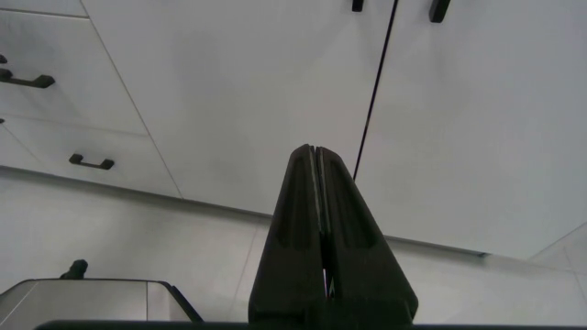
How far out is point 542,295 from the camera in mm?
714

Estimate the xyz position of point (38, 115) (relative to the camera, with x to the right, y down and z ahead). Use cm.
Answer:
(-50.6, -10.3, 59.4)

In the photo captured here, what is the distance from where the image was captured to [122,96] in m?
0.506

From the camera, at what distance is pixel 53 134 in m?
0.637

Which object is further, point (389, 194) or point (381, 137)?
point (389, 194)

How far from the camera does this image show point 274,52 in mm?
393

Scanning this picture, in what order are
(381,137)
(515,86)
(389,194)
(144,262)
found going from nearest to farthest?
(515,86)
(381,137)
(389,194)
(144,262)

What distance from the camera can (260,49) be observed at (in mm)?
394

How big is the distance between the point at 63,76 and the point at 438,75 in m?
0.581

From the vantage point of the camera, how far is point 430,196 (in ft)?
1.857

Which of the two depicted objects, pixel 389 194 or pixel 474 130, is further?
pixel 389 194

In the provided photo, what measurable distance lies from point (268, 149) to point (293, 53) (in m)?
0.196

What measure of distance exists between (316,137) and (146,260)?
0.550 metres

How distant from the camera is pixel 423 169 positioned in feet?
1.684

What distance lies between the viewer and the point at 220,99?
470 mm

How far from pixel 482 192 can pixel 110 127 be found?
0.701 metres

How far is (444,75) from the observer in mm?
378

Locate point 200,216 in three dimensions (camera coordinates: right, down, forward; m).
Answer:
(-0.251, 0.138, 0.822)

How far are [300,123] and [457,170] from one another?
0.275 meters

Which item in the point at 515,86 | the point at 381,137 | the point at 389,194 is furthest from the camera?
the point at 389,194

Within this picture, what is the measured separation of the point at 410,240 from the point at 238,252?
1.473 feet

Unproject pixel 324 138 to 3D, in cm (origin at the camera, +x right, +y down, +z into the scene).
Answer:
(5.2, -4.5, 49.8)
